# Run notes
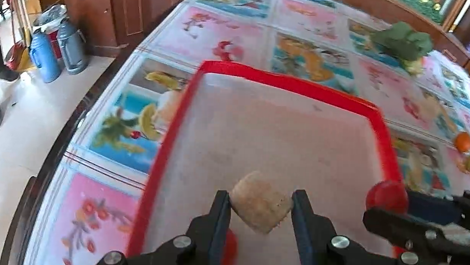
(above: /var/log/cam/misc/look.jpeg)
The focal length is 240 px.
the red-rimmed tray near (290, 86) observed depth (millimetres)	235
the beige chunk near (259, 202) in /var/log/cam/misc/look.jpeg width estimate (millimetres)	30
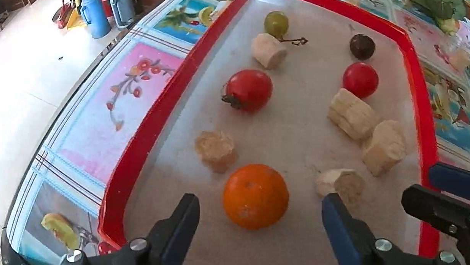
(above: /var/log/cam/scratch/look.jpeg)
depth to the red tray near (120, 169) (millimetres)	115
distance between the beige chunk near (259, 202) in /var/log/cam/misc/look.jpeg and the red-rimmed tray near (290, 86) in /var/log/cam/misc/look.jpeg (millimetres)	153
